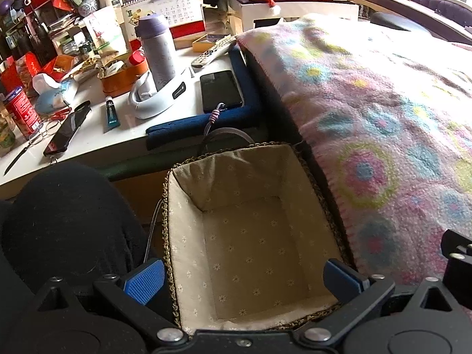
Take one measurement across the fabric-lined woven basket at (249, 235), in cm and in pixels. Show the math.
Real size ~ 18.3 cm
Edges: (165, 252), (332, 226)
Apparent size = sqrt((332 - 165)**2 + (252 - 226)**2) = 169 px
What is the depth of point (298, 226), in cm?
33.4
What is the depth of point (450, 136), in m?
0.230
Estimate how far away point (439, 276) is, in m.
0.159
